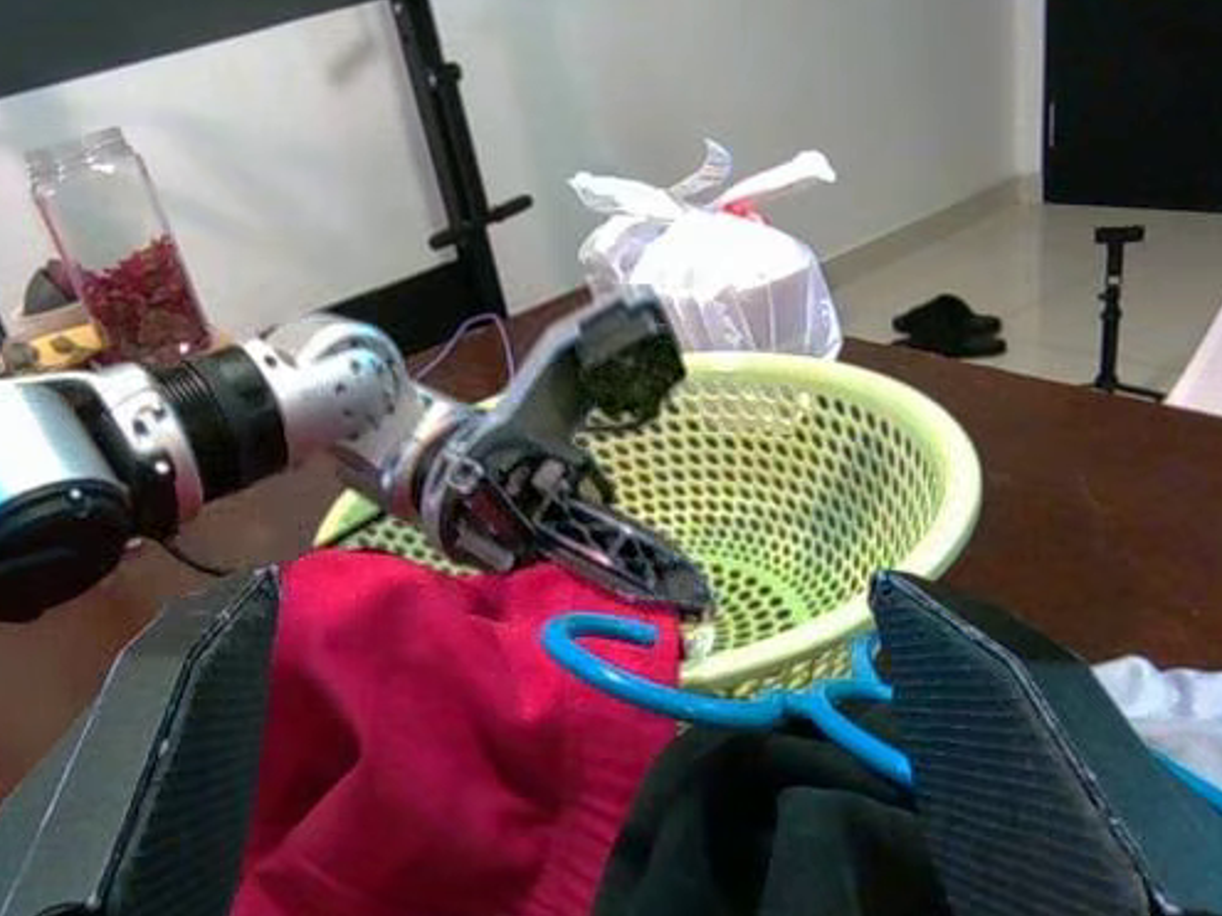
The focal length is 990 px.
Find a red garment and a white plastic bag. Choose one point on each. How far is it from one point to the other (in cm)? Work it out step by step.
Red garment: pixel (443, 791), depth ≈ 29.9 cm
White plastic bag: pixel (739, 285), depth ≈ 67.7 cm
Offset in the image plane ≈ 28.9 cm
Depth offset = 67.7 - 29.9 = 37.8 cm
Total distance = √(offset in the image plane² + depth offset²) = √(28.9² + 37.8²) = 47.6 cm
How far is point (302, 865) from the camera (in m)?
0.300
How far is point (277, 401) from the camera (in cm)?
37.9
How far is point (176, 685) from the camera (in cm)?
8.2
